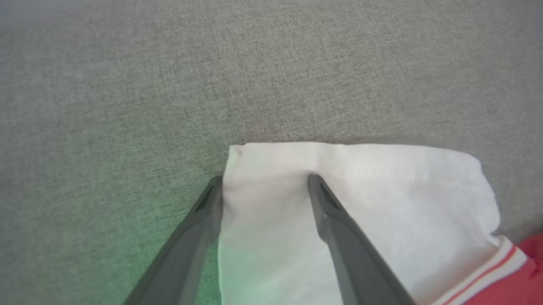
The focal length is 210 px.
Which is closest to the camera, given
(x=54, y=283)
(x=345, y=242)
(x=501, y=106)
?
(x=345, y=242)

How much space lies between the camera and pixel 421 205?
11.0cm

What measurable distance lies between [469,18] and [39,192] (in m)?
0.27

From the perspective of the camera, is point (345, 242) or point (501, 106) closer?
point (345, 242)

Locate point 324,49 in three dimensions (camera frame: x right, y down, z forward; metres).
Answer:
(0.030, -0.055, 0.119)

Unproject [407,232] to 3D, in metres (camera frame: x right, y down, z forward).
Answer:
(0.072, 0.046, 0.109)

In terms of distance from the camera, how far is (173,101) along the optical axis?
105 millimetres

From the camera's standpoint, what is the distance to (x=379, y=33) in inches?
4.91

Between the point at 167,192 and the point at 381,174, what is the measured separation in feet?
0.35

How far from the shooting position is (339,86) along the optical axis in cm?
11.7

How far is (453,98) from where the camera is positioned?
5.01 inches

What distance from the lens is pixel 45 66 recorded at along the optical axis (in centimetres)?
9.8

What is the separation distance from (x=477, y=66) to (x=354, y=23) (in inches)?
3.58

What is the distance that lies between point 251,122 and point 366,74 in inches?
2.84

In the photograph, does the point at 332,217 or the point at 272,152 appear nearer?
the point at 332,217

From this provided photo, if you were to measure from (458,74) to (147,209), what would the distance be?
0.20m

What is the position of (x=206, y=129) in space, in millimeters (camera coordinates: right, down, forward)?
(-33, -8, 105)

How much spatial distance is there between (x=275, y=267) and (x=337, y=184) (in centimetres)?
5.0

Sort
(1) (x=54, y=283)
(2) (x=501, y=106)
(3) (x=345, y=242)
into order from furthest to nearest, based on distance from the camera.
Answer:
(2) (x=501, y=106)
(1) (x=54, y=283)
(3) (x=345, y=242)

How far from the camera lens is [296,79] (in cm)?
11.4

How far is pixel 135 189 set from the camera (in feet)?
0.32

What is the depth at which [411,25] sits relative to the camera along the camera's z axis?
129mm

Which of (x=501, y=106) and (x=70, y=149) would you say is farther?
(x=501, y=106)
